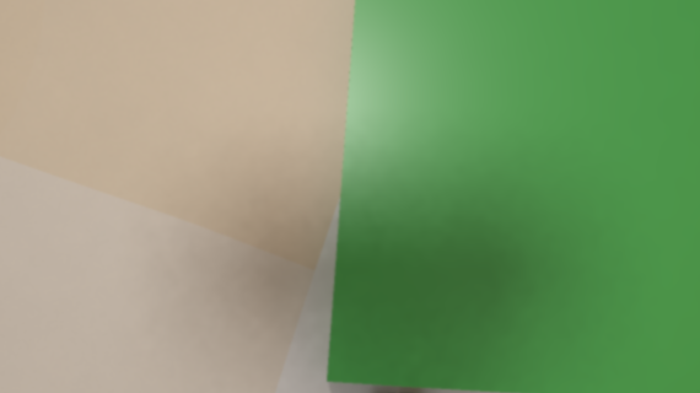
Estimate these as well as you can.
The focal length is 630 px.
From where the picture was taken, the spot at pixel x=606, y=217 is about 107 millimetres away.
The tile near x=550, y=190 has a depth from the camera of 107 millimetres.
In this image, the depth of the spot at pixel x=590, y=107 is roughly 107 millimetres.
